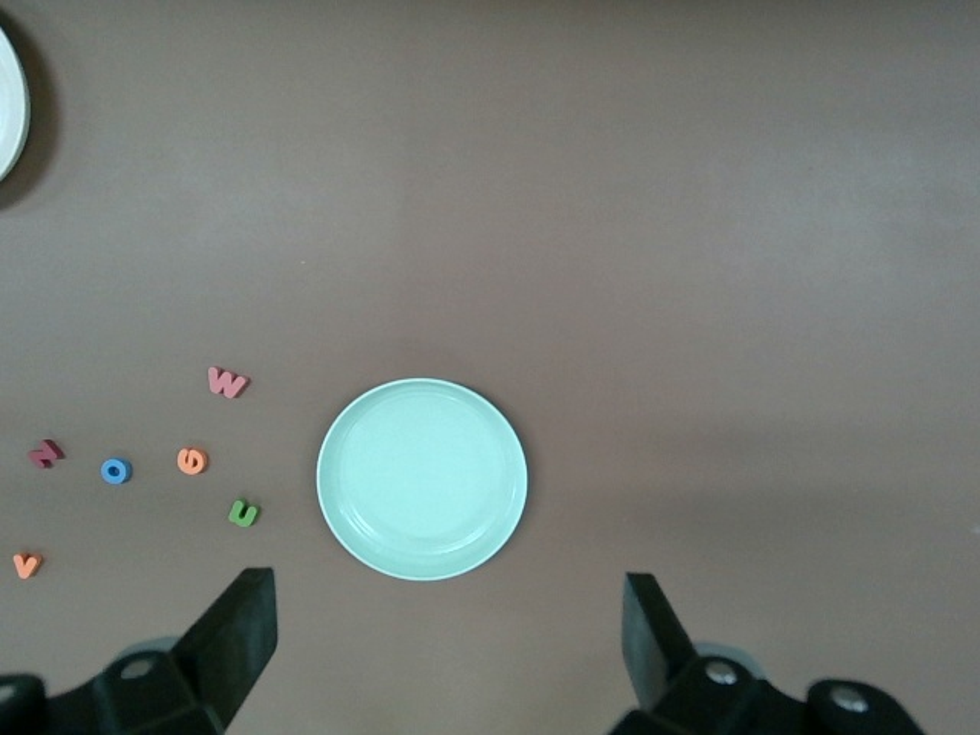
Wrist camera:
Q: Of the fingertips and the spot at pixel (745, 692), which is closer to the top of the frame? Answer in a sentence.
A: The fingertips are nearer the top of the frame than the spot at pixel (745, 692).
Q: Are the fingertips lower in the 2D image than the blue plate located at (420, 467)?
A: Yes.
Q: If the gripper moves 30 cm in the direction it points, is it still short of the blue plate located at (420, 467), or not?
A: yes
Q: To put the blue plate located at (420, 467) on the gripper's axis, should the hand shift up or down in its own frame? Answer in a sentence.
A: In gripper coordinates, pointing straight at the blue plate located at (420, 467) requires the gripper to move down.
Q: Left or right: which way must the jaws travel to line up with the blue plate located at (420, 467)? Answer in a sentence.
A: To bring the tool in line with the blue plate located at (420, 467), nudge it left.
